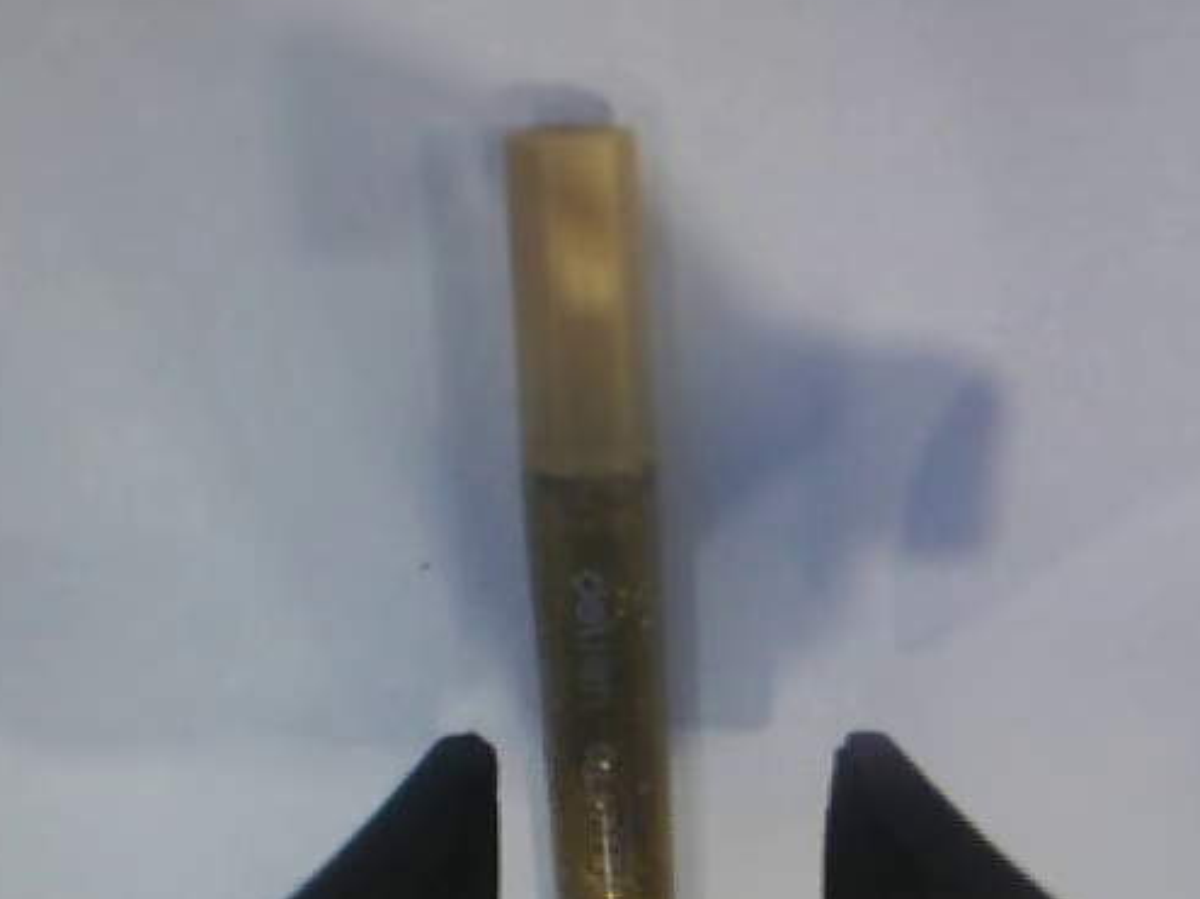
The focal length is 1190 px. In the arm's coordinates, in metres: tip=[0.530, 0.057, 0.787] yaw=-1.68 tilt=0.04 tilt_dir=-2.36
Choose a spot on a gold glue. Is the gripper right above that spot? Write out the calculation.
Gold glue: at (595, 619)
Going straight down, the gripper lands at: (662, 761)
Offset right in the image ≈ -0.007 m
Offset up in the image ≈ 0.018 m
Image right, in the arm's axes = (cos(yaw), sin(yaw)) = (cos(-1.68), sin(-1.68)) = (-0.109, -0.994)
Image up, in the arm's axes = (-sin(yaw), cos(yaw)) = (0.994, -0.109)
Move = offset right · image right + offset up · image up = -0.007 · (-0.109, -0.994) + 0.018 · (0.994, -0.109) = (0.019, 0.005) m
New position = tip + move = (0.530, 0.057) + (0.019, 0.005) = (0.549, 0.062) m
Length of the move = √(0.019² + 0.005²) = 0.01965 m
Lined up (within 0.02 m)? 0.01965 < 0.02, so yes
